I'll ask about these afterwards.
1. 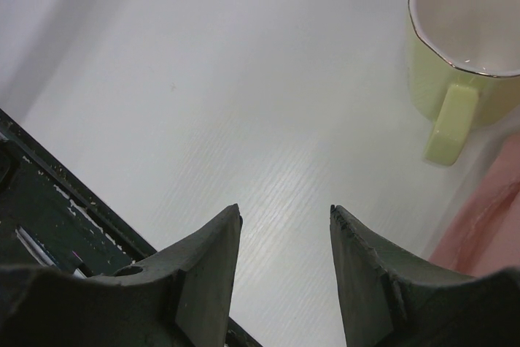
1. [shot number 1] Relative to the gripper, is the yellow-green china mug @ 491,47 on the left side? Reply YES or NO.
NO
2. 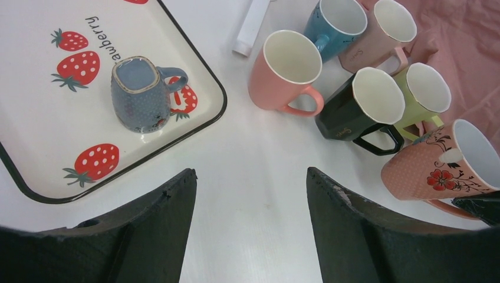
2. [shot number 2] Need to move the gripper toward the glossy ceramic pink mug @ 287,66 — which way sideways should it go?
Right
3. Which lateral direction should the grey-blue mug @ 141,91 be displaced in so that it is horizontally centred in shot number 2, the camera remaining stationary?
Right
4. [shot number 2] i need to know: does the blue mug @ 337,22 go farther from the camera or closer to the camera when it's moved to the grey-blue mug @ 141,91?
Closer
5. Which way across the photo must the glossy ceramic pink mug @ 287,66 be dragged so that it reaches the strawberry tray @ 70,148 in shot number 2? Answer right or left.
Left
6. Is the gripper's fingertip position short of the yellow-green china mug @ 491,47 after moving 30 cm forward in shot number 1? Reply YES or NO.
NO
